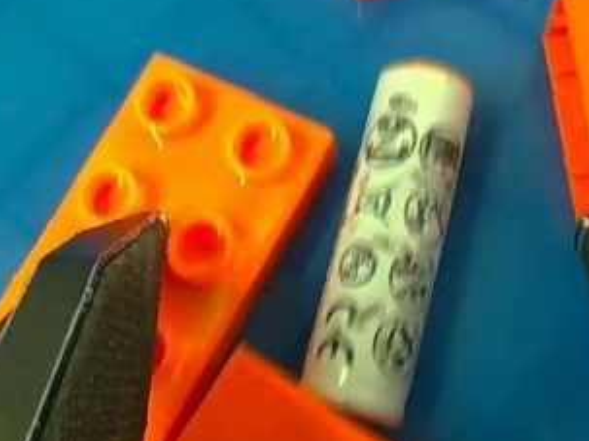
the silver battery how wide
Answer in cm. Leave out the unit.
1.4
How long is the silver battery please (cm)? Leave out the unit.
4.8
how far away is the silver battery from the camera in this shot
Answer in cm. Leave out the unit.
10.1
